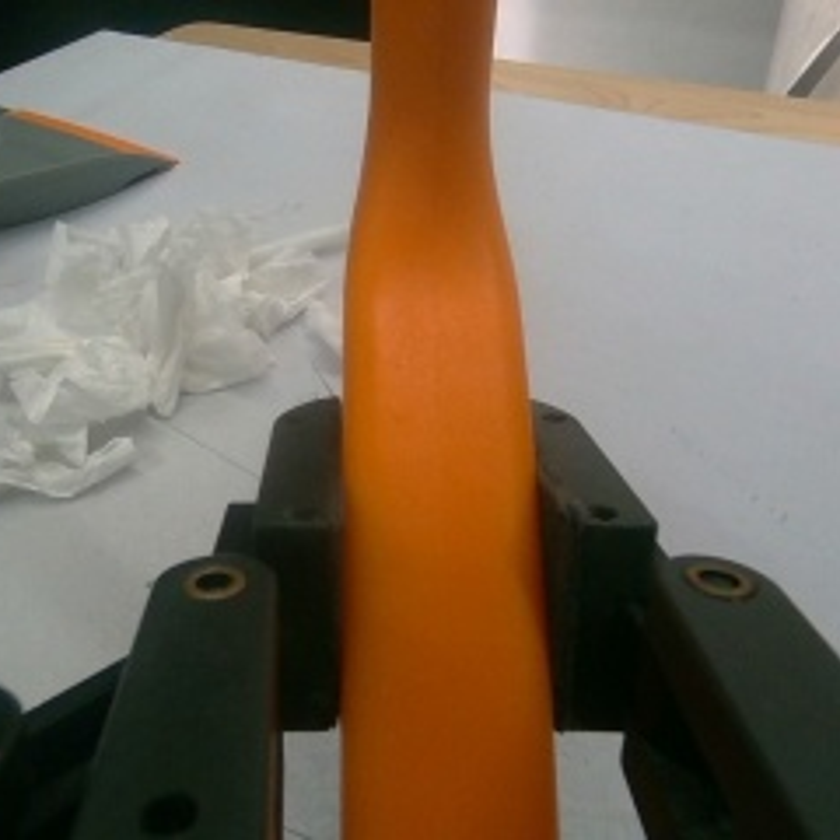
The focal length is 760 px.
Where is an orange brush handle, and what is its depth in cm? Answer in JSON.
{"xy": [449, 743], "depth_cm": 7.4}
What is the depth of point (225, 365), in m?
0.277
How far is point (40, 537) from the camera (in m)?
0.238
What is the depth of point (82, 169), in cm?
39.5
